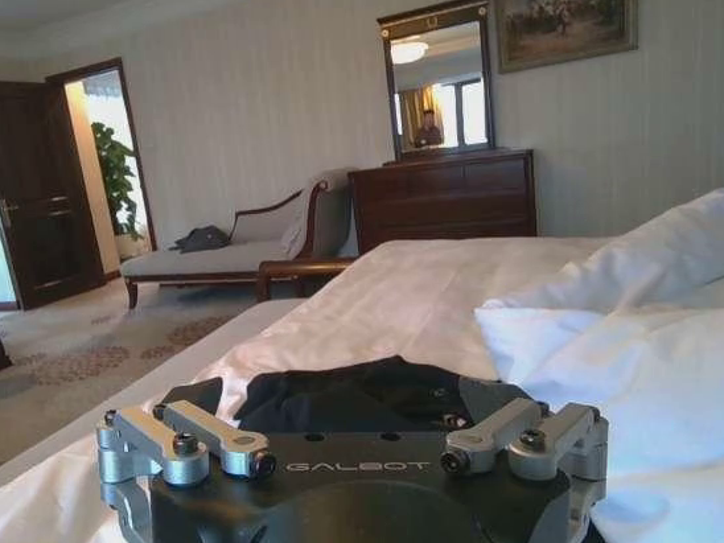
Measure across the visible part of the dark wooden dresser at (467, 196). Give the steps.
True size ≈ 107.7 cm
Edge pixels: (354, 208), (535, 190)
Size in pixels = √((535 − 354)² + (208 − 190)²) = 182 px
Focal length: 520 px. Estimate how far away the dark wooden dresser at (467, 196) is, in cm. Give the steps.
Depth = focal length × true size / size in pixels = 520 × 107.7 / 182 = 307.7 cm
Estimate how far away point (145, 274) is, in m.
3.794
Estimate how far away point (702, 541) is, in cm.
31.8
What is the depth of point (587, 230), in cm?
328.0
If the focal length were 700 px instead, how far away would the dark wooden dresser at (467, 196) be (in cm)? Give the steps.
Depth = focal length × true size / size in pixels = 700 × 107.7 / 182 = 414.2 cm
